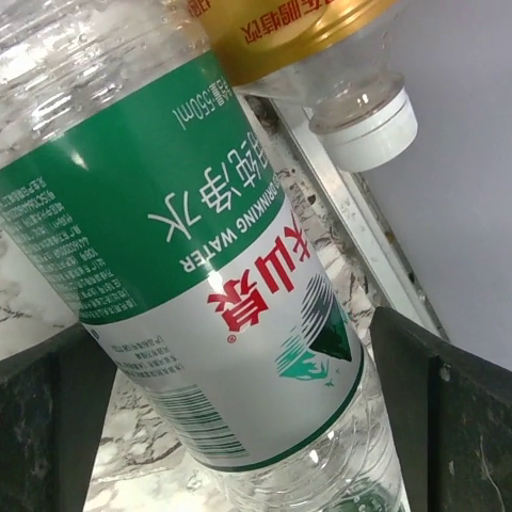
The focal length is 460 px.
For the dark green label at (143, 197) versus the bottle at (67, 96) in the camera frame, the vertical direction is down.
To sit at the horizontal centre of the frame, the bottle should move right.
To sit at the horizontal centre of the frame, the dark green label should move right.
